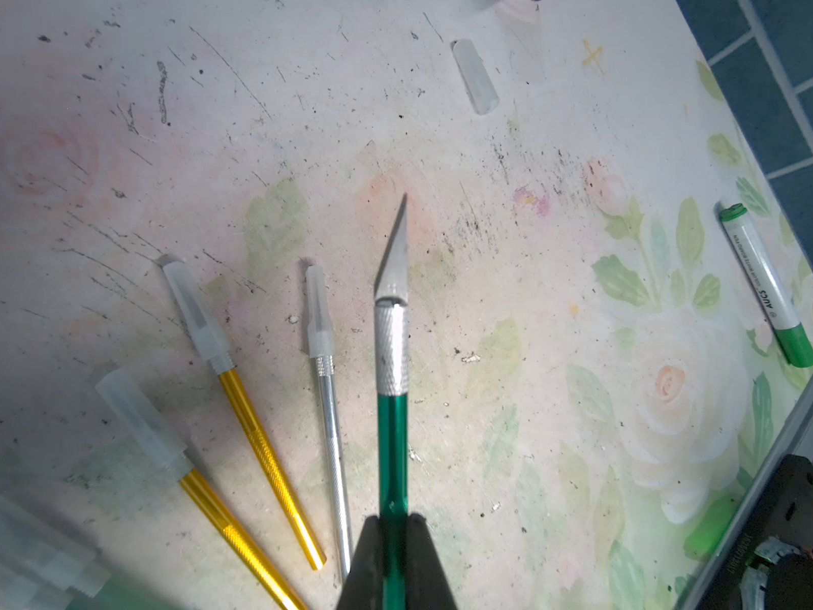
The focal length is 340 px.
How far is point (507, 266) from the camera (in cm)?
20.2
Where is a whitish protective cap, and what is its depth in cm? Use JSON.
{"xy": [118, 388], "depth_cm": 13.1}
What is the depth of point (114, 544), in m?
0.133
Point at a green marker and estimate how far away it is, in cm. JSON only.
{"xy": [738, 223], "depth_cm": 25.8}
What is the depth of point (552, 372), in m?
0.206
